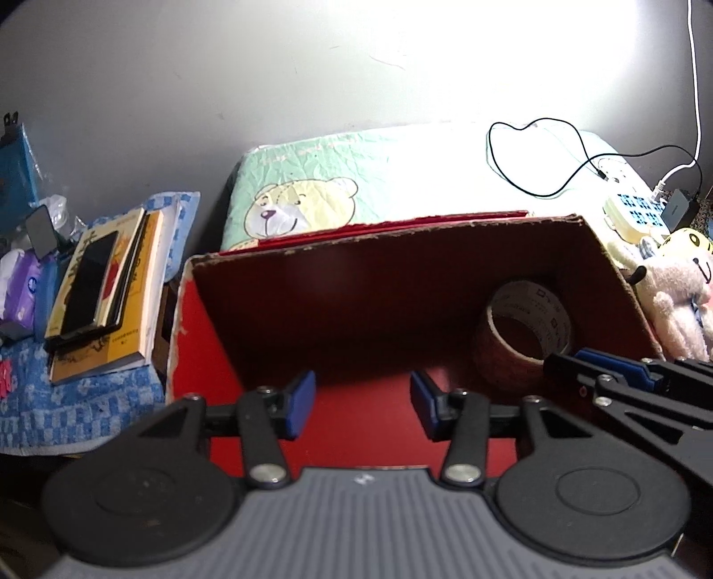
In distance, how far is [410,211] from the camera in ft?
1.377

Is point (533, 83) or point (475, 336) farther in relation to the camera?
point (533, 83)

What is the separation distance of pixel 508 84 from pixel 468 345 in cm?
52.5

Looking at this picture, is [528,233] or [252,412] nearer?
[252,412]

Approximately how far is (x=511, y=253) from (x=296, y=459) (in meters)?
0.242

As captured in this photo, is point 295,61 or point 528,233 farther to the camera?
point 295,61

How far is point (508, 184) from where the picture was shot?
0.457m

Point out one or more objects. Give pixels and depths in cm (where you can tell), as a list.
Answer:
- red cardboard box (195,356): 18.7 cm
- blue towel (67,409)
- bear-print pillow (351,189): 44.8 cm

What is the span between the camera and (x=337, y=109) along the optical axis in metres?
0.509

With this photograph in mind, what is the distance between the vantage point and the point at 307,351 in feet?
0.987

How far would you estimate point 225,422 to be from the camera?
91 mm

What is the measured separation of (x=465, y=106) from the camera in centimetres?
53.5

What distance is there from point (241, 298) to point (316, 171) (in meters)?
0.313

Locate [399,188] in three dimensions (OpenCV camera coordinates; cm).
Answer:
(4.5, -15.1, 44.9)

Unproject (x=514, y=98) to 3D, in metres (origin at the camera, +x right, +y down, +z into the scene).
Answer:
(0.289, -0.392, 0.526)

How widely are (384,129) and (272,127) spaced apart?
0.201 metres

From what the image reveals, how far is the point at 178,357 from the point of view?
0.163 meters

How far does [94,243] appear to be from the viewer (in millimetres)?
373
